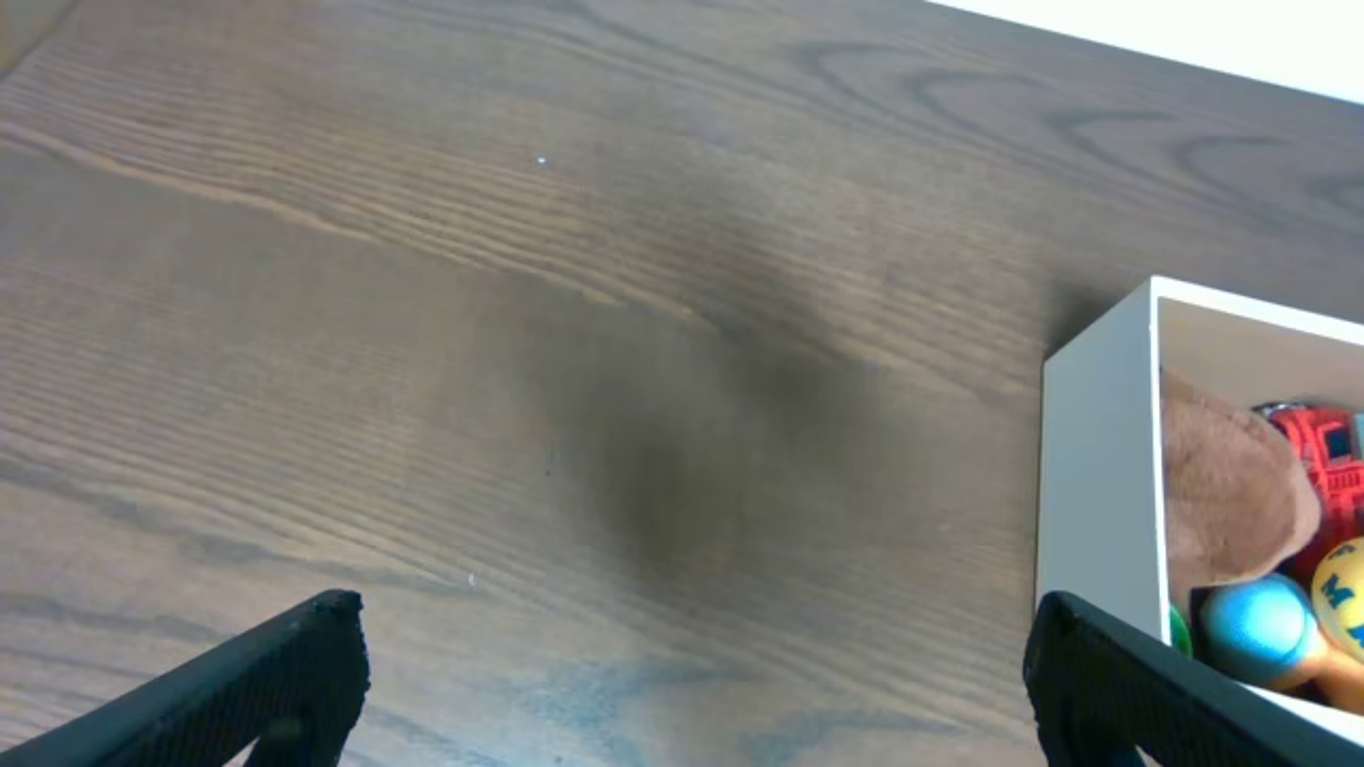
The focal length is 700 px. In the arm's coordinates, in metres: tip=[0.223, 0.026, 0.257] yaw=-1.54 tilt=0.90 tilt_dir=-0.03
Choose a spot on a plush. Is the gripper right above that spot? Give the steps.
Plush: at (1243, 508)
Going straight down, the gripper lands at: (638, 684)
Gap right in the image ≈ 0.270 m
Gap up in the image ≈ 0.074 m
Image right, in the arm's axes = (cos(yaw), sin(yaw)) = (cos(-1.54), sin(-1.54)) = (0.031, -1.000)
Image up, in the arm's axes = (-sin(yaw), cos(yaw)) = (1.000, 0.031)
Move = gap right × image right + gap up × image up = 0.270 × (0.031, -1.000) + 0.074 × (1.000, 0.031) = (0.082, -0.268) m
Target = tip + move = (0.223, 0.026) + (0.082, -0.268) = (0.305, -0.242) m
Distance to move = √(0.082² + (-0.268)²) = 0.280 m
Lined up (within 0.02 m)? 0.280 ≥ 0.02, so no
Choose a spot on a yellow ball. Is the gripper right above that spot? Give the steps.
Yellow ball: at (1333, 606)
Going straight down, the gripper lands at: (638, 684)
Gap right in the image ≈ 0.312 m
Gap up in the image ≈ 0.033 m
Image right, in the arm's axes = (cos(yaw), sin(yaw)) = (cos(-1.54), sin(-1.54)) = (0.031, -1.000)
Image up, in the arm's axes = (-sin(yaw), cos(yaw)) = (1.000, 0.031)
Move = gap right × image right + gap up × image up = 0.312 × (0.031, -1.000) + 0.033 × (1.000, 0.031) = (0.043, -0.311) m
Target = tip + move = (0.223, 0.026) + (0.043, -0.311) = (0.266, -0.285) m
Distance to move = √(0.043² + (-0.311)²) = 0.314 m
Lined up (within 0.02 m)? 0.314 ≥ 0.02, so no
